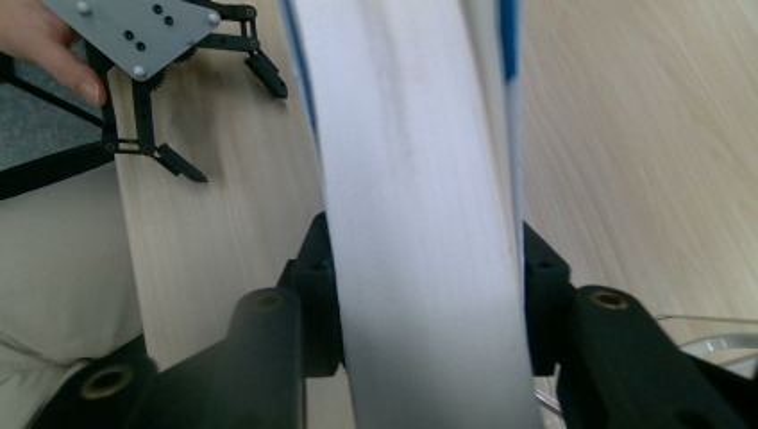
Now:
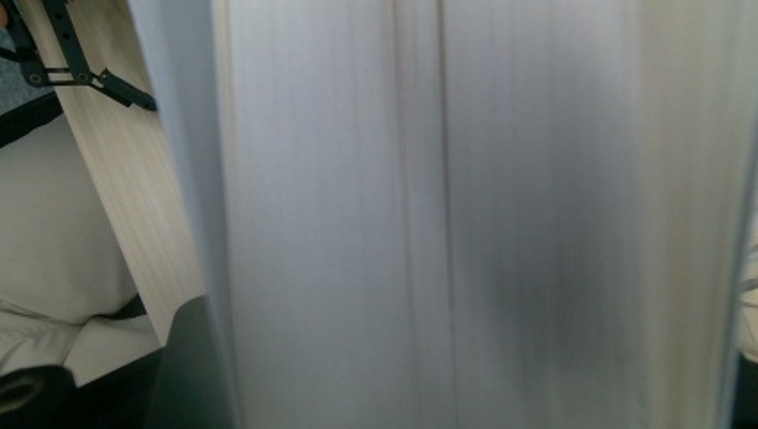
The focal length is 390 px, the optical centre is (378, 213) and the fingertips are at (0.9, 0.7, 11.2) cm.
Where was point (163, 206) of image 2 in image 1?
[186, 265]
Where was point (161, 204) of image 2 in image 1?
[185, 263]
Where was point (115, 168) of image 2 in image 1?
[149, 224]
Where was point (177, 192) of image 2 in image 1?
[202, 253]
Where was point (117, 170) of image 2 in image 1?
[151, 226]
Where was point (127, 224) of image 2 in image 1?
[149, 276]
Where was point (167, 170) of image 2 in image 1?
[196, 232]
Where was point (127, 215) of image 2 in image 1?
[151, 268]
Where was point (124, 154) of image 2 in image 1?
[160, 213]
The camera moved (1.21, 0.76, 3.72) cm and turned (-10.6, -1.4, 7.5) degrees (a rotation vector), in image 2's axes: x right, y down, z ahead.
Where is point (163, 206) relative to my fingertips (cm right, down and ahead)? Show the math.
Match in image 1: (186, 265)
Lens distortion: small
With the camera's turn undone = (186, 265) rotated by (10.6, 1.4, -7.5) degrees = (204, 216)
Disparity in x = 204 − 163 = 41 px
Pixels from centre = 204 − 378 = -174 px
Depth = (focal length × move right − pixels from centre × move ahead) / disparity = (390 × 1.21 − (-174) × 3.72) / 41 = (471.9 − (-647.28)) / 41 = 1119.18 / 41 = 27.3 cm
Right of the camera ≈ -15.2 cm
Down from the camera ≈ -0.5 cm
Offset = (right, down, depth) − fingertips = (-15.2, -0.5, 27.3) − (0.9, 0.7, 11.2) = (-16.1, -1.2, 16.1) cm
If I closed now, would that point be between the fingertips? no
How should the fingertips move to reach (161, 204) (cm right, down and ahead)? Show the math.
Match in image 1: (185, 263)
Lens distortion: small
With the camera's turn undone = (185, 263) rotated by (10.6, 1.4, -7.5) degrees = (202, 214)
Disparity in x = 202 − 161 = 41 px
Pixels from centre = 202 − 378 = -176 px
Depth = (focal length × move right − pixels from centre × move ahead) / disparity = (390 × 1.21 − (-176) × 3.72) / 41 = (471.9 − (-654.72)) / 41 = 1126.62 / 41 = 27.5 cm
Right of the camera = (x − centre x) × depth / focal length = (161 − 378) × 27.5 / 390 = -15.3 cm
Down from the camera = (y − centre y) × depth / focal length = (204 − 213) × 27.5 / 390 = -0.6 cm
Offset = (right, down, depth) − fingertips = (-15.3, -0.6, 27.5) − (0.9, 0.7, 11.2) = (-16.2, -1.3, 16.3) cm
If I closed now, would that point be between the fingertips? no
